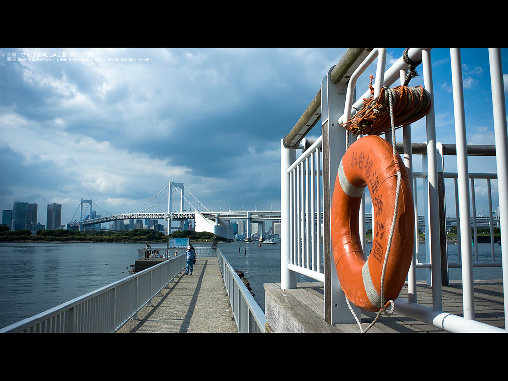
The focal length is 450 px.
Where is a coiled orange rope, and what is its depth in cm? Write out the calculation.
Position in the image: (381, 112)
Edge pixels: (345, 127), (429, 95)
Span in the image = sqrt((429 - 345)**2 + (127 - 95)**2) = 90 px
True span ~ 36.9 cm
Depth = focal length * true span / span in the image = 450 * 36.9 / 90 = 184.5 cm
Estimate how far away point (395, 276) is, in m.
1.643
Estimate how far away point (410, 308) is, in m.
1.865
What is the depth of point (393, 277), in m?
1.649
